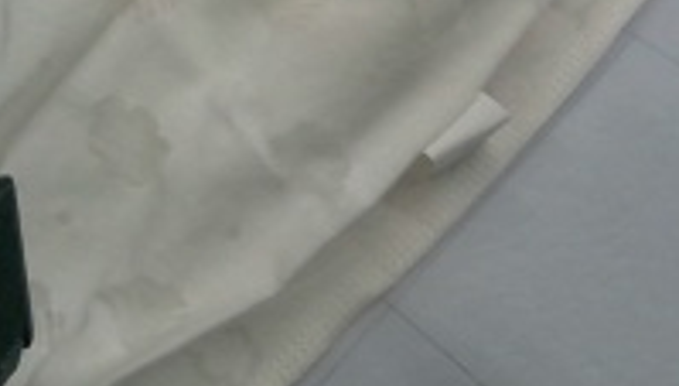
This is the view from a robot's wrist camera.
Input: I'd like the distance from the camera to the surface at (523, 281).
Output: It's about 163 mm away.
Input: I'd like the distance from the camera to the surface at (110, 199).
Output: It's about 146 mm away.
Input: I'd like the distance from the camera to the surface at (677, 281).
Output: It's about 161 mm away.
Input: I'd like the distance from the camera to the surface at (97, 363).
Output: It's about 136 mm away.
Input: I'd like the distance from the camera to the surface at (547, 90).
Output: It's about 178 mm away.
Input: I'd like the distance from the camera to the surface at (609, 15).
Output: It's about 186 mm away.
